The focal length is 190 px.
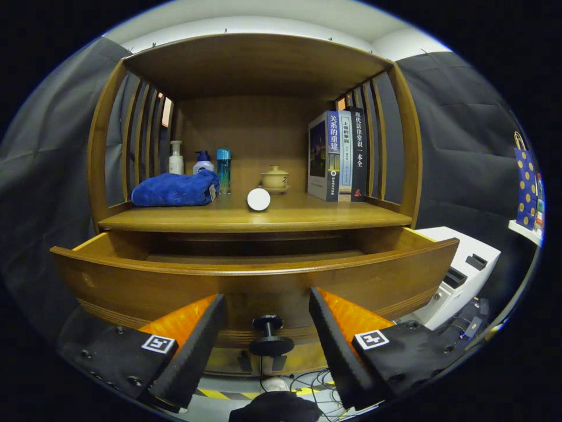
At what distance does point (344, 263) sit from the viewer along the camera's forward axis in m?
0.155

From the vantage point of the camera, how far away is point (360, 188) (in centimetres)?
45.5

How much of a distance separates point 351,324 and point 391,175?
1077 millimetres

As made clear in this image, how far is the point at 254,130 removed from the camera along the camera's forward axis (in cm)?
58.4

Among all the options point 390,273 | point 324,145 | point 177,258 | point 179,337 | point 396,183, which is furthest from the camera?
point 396,183

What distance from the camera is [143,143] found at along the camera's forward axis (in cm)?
38.5

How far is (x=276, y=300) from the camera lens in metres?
0.147

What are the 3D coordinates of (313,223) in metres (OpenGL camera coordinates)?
(0.048, -0.021, -0.280)

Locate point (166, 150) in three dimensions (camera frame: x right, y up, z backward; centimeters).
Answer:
(-36.1, 22.9, -50.7)

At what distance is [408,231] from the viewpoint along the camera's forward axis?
11.11 inches

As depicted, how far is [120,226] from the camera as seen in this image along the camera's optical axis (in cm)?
23.9

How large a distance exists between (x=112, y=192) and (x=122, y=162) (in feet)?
2.750

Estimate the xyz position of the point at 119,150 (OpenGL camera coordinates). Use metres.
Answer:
(-0.979, 0.450, -0.802)

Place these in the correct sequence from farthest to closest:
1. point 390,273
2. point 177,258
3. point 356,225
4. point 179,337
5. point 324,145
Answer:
1. point 324,145
2. point 177,258
3. point 356,225
4. point 390,273
5. point 179,337

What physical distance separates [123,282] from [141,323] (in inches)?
2.65

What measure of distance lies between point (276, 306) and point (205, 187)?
1.049 feet

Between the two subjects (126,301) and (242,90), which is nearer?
(126,301)

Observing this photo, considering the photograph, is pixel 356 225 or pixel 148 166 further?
pixel 148 166

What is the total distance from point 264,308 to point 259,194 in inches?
8.71

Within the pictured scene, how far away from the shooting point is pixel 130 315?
5.14 inches

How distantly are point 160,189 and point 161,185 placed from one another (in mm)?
15

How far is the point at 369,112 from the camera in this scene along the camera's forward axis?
39.5 centimetres

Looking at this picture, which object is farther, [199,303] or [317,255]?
[317,255]
